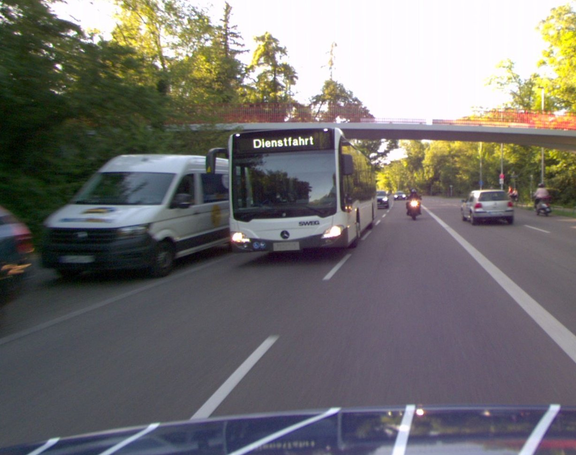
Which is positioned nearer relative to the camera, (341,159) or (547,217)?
(341,159)

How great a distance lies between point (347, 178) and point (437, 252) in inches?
126

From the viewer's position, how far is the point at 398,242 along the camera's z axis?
1302cm

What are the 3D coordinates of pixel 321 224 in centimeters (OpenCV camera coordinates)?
(79, -6, 929)

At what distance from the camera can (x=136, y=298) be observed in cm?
843

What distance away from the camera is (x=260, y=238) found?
960cm

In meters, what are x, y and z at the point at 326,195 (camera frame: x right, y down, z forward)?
(0.99, -0.75, 10.18)

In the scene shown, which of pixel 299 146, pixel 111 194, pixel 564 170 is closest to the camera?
pixel 299 146

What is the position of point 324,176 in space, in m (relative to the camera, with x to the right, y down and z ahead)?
(0.87, -1.11, 9.43)

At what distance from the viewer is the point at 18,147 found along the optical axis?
522 inches

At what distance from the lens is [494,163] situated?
2311 inches

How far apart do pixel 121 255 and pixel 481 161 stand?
212 feet

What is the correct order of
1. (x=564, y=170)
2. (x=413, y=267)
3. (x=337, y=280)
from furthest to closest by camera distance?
(x=564, y=170), (x=413, y=267), (x=337, y=280)

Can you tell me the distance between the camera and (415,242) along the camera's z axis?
12500mm

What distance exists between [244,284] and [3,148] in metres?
7.98

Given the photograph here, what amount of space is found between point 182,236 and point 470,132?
22.3m

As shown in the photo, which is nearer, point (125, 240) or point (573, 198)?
point (125, 240)

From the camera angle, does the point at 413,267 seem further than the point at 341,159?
No

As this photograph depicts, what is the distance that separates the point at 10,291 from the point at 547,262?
8.59 meters

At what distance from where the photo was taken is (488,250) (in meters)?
10.0

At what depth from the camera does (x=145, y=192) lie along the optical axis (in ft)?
36.1

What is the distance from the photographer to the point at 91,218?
9.23 metres

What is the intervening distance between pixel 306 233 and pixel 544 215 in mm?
15123
